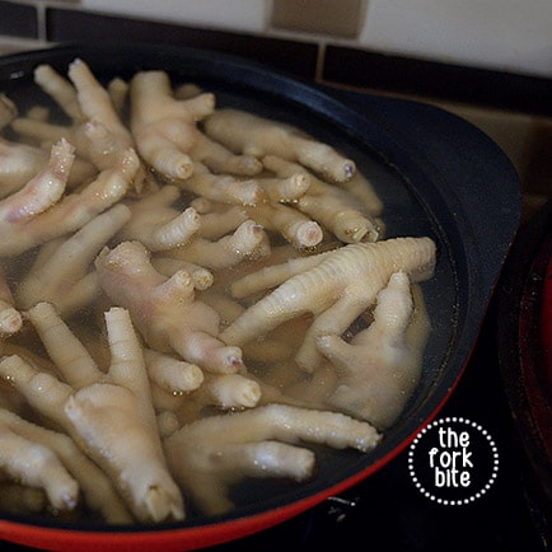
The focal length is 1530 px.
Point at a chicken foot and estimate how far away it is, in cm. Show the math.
Location: (104, 411)
Endpoints: (38, 309), (176, 518)
Span in the image = √((176 − 38)² + (518 − 309)²) = 250 px
Real span ≈ 9.5 cm
Depth = focal length × real span ÷ span in the image = 1530 × 9.5 ÷ 250 = 58.1 cm
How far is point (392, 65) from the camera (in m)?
0.76
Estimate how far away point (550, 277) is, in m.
0.64
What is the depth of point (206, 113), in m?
0.71
